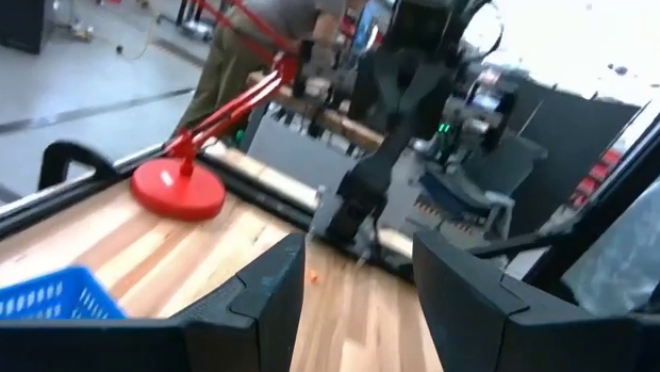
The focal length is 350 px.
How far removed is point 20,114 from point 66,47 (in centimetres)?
151.6

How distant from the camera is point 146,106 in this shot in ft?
9.487

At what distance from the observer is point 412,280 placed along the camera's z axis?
664mm

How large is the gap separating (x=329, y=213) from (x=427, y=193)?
2069 mm

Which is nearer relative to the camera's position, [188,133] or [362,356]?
[362,356]

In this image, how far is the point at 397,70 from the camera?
0.270 meters

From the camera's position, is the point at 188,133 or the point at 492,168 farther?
the point at 492,168

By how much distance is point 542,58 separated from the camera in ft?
14.164

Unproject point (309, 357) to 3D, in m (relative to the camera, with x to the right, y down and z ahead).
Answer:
(-0.026, 0.212, 0.422)

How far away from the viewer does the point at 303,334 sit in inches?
17.67

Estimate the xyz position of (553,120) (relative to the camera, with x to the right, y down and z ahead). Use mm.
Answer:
(2159, -628, 3317)

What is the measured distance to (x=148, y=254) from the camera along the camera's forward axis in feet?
1.466

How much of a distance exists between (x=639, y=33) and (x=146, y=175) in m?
5.229

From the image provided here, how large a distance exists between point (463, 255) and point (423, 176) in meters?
2.714

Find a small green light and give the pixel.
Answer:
[445, 129]

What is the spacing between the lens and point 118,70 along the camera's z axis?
3.250 metres

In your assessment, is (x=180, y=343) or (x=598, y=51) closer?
(x=180, y=343)

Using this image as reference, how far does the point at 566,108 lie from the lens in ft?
10.691
